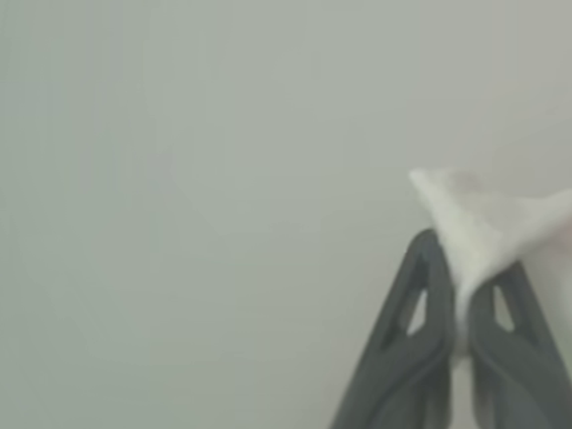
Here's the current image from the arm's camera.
depth from camera for the spot at pixel x=279, y=74
Tell me briefly.
Around 389 millimeters.
Camera-to-spot at pixel x=30, y=112 range? Tell me briefly.
It's about 357 millimeters away.
Quick one: depth of the spot at pixel x=7, y=145? Tell me briefly.
Roughly 361 millimeters.
please estimate depth for the spot at pixel x=56, y=139
Tell me briefly.
About 362 millimeters.
